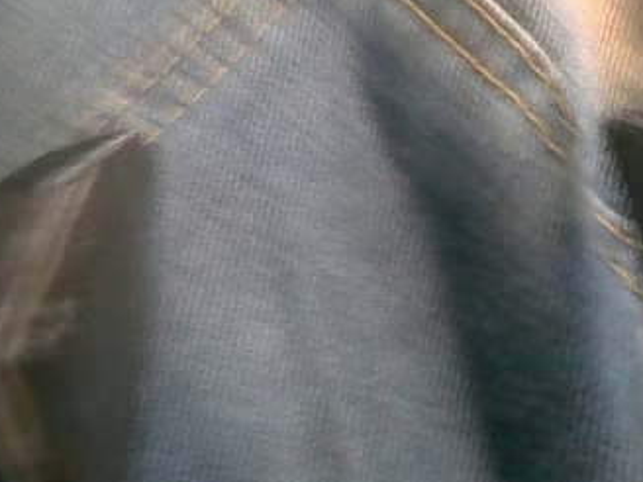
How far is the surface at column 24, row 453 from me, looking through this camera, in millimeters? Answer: The depth is 64 millimeters.
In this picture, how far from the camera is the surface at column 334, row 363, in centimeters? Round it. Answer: Depth: 10 centimeters.
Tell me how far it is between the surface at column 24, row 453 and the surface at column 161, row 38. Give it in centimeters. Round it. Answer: 6 centimeters
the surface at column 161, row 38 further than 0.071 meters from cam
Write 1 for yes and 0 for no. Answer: 1
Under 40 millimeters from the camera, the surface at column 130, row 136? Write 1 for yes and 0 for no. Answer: 0
